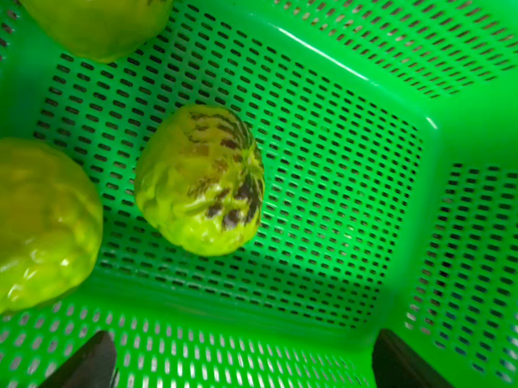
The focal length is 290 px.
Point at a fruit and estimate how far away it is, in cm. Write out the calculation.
Pixel: (200, 168)
Edges: (136, 172), (264, 188)
Apparent size = √((264 - 136)² + (188 - 172)²) = 129 px
True size ≈ 6.2 cm
Distance from the camera = focal length · true size / apparent size = 290 · 6.2 / 129 = 13.9 cm
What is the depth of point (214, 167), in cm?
13.1
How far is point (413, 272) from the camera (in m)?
0.244
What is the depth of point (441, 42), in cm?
18.0
